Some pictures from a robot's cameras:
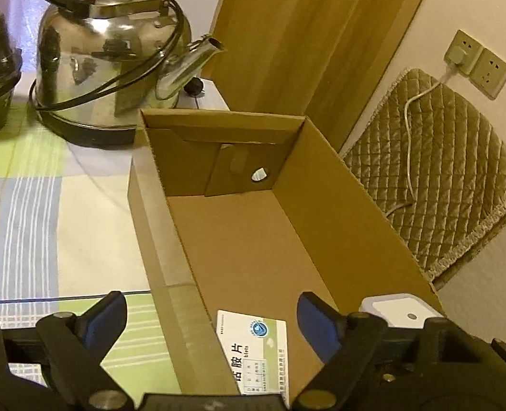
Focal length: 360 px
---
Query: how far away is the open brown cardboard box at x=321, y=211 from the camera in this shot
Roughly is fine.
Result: 0.43 m.
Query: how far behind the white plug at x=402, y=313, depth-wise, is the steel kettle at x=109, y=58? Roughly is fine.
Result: 0.15 m.
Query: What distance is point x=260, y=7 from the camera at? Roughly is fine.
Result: 0.62 m.
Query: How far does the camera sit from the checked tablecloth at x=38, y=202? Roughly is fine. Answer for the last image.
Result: 0.36 m.
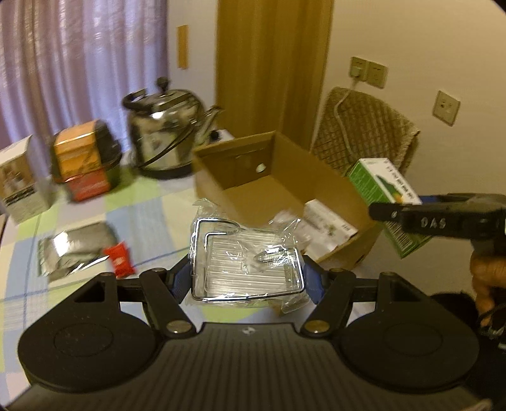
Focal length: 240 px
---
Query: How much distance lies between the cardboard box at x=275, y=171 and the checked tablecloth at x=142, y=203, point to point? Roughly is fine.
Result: 0.34 m.
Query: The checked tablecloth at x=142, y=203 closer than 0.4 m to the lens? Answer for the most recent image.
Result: No.
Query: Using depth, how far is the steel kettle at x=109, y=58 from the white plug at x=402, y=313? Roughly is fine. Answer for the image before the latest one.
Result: 0.40 m.
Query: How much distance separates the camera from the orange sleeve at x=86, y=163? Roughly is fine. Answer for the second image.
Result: 0.44 m.
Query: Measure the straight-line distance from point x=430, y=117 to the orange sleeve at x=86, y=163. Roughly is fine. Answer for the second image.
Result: 0.98 m.
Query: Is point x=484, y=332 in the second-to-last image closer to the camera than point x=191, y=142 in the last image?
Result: No.
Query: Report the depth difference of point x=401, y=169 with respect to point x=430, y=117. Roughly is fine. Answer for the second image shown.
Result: 0.13 m.
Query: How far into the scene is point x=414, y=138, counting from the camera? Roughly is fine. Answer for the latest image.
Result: 0.61 m.
